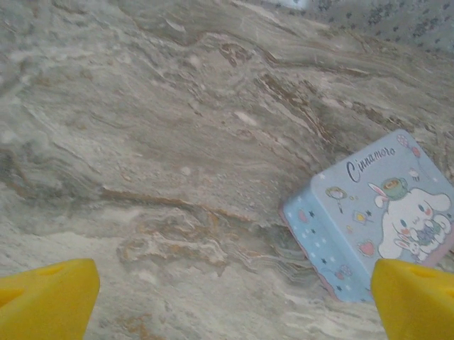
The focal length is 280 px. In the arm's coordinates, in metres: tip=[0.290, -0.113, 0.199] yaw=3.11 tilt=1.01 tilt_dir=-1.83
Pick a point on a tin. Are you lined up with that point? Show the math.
Tin: at (376, 219)
Spot straight below the gripper: (162, 305)
Gap right in the picture ≈ 0.181 m
Gap up in the picture ≈ 0.072 m
Picture right, in the arm's axes = (cos(yaw), sin(yaw)) = (cos(3.11), sin(3.11)) = (-1.000, 0.032)
Picture up, in the arm's axes = (-sin(yaw), cos(yaw)) = (-0.032, -1.000)
Move = gap right × picture right + gap up × picture up = 0.181 × (-1.000, 0.032) + 0.072 × (-0.032, -1.000) = (-0.183, -0.066) m
Target = tip + move = (0.290, -0.113) + (-0.183, -0.066) = (0.107, -0.179) m
Distance to move = √((-0.183)² + (-0.066)²) = 0.195 m
Lined up (within 0.02 m)? 0.195 ≥ 0.02, so no
